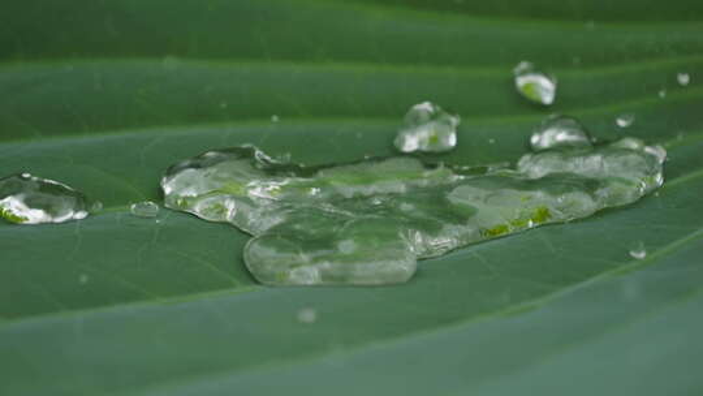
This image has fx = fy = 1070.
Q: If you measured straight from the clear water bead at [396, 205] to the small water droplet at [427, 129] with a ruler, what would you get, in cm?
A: 1.4 centimeters
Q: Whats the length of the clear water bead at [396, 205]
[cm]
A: 4.2 centimeters
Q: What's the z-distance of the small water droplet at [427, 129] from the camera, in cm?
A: 10.1 centimeters
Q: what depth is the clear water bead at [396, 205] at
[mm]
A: 89 millimeters
